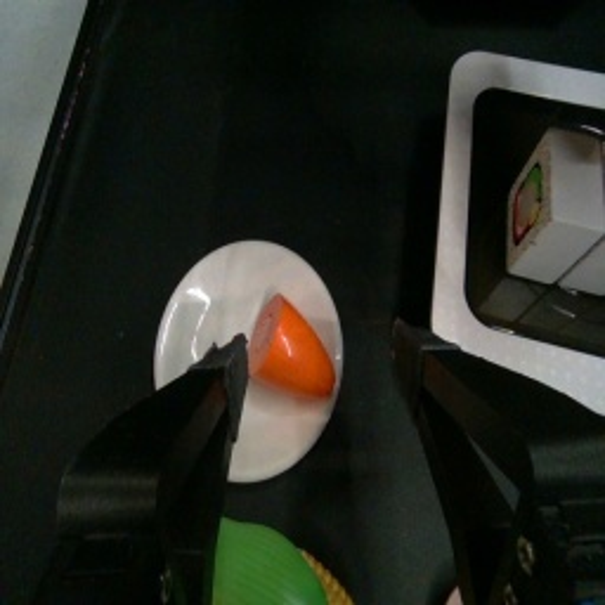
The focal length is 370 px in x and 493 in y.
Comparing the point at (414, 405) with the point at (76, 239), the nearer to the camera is the point at (414, 405).
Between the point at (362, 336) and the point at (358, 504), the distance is 6.5 cm.
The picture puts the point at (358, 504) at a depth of 17.9 cm.
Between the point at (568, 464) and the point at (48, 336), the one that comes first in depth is the point at (568, 464).
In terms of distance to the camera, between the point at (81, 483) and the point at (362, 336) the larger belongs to the point at (362, 336).
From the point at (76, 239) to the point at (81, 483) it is 19.0 cm.
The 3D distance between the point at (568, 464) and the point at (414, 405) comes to 5.9 cm.
